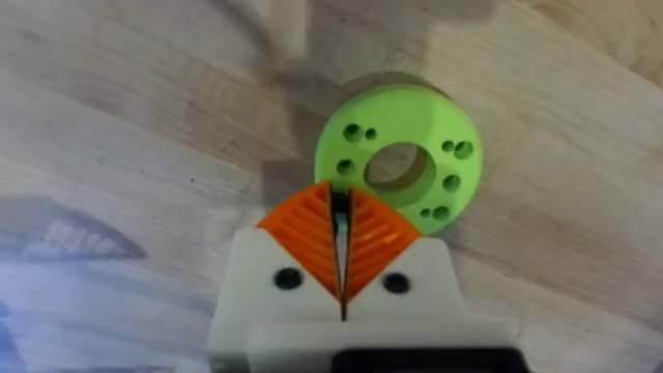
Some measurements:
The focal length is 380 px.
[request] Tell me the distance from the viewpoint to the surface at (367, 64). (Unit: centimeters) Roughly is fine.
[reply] 19 centimeters
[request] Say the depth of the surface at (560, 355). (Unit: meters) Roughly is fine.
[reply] 0.30 meters
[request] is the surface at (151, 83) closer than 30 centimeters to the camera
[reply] yes
